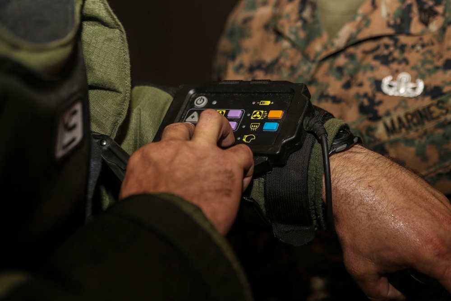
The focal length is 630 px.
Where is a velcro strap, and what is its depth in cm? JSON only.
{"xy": [292, 194], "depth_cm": 49.2}
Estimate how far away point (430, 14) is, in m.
0.772
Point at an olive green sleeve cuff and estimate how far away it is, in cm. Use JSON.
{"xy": [319, 173], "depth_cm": 49.5}
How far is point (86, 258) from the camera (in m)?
0.368
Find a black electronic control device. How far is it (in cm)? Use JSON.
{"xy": [250, 115], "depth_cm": 52.1}
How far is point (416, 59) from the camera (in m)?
0.776
